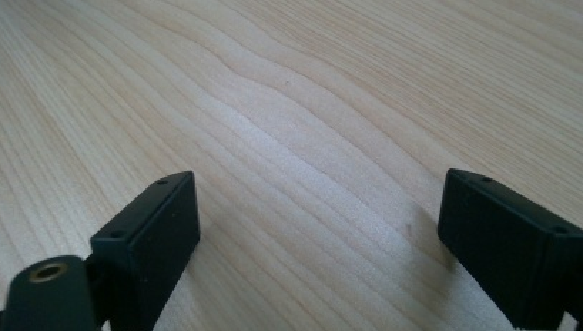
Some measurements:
Depth of the spot at pixel [401, 189] from the viewer?
11.1 cm.
Tell me the distance between the camera and the spot at pixel [331, 39].
14.9 cm.
I'd like to know the distance between the spot at pixel [44, 137] and the spot at pixel [264, 179].
8.8 cm.
